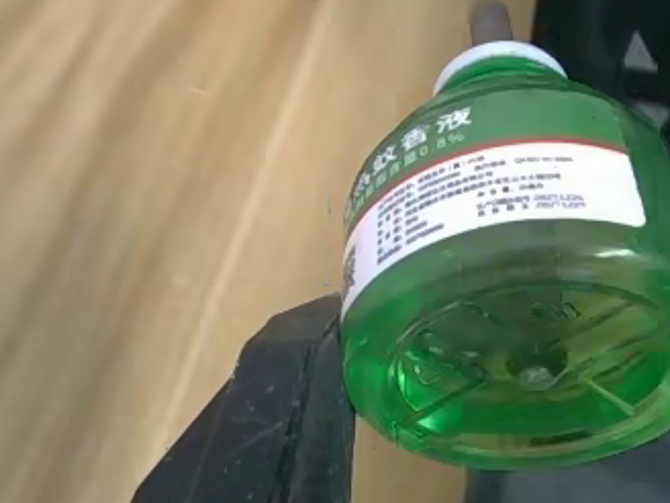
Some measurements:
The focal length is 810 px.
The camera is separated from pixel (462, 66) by 4.4in.
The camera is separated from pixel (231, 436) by 2.7in.
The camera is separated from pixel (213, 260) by 12.0in.
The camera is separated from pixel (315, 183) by 13.1in.
